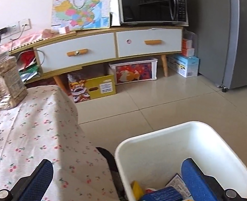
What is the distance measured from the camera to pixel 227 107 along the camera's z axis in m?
0.813

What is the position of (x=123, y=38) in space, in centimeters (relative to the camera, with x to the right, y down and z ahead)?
(0.0, -38.2, 93.2)

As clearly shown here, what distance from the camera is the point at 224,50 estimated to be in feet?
2.834

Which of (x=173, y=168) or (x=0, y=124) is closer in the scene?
(x=0, y=124)

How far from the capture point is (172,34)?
99.9cm

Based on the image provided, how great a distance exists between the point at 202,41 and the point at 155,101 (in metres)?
0.626

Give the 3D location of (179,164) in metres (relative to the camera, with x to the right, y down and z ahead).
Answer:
(0.153, 0.168, 0.386)

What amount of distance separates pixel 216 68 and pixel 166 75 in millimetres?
389

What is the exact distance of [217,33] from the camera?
86.9cm

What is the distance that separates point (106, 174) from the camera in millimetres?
319

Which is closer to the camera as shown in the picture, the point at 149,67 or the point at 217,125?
the point at 217,125

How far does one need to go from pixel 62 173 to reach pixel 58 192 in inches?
1.24

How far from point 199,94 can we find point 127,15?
65.9 centimetres

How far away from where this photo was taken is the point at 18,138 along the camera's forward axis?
0.829ft

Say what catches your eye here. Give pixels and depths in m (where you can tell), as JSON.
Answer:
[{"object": "white trash bin", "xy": [234, 168], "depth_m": 0.235}, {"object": "blue box", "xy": [160, 199], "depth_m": 0.329}, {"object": "sideboard", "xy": [108, 49], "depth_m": 0.943}, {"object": "microwave", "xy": [152, 4], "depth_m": 0.828}, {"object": "fridge", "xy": [244, 16]}]

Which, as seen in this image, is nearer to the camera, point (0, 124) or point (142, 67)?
point (0, 124)

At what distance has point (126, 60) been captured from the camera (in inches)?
41.95

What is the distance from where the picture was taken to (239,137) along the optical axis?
1.988 ft
